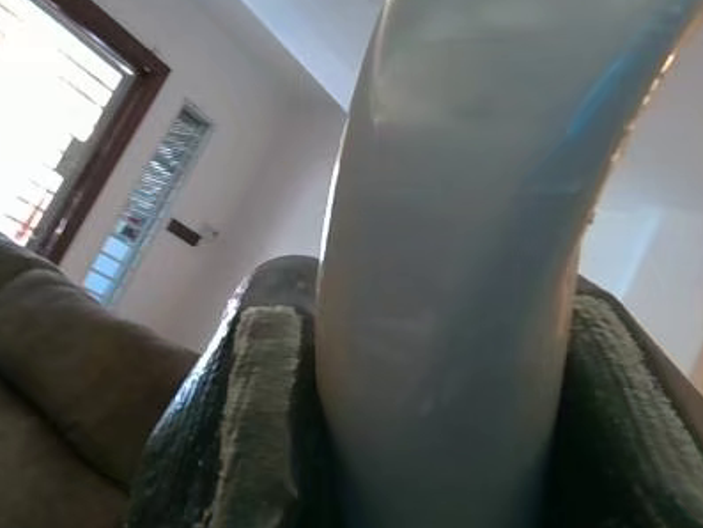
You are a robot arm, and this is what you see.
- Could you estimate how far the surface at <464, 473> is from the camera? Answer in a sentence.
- Measured from the camera, the surface at <464, 473> is 62 millimetres away.
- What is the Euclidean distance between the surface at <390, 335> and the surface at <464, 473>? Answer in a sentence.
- The surface at <464, 473> lies at a distance from the surface at <390, 335> of about 13 millimetres.
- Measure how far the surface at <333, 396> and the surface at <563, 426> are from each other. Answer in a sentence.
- The segment joining the surface at <333, 396> and the surface at <563, 426> has a length of 20 millimetres.
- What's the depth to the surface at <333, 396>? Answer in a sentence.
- The estimated depth of the surface at <333, 396> from the camera is 63 millimetres.
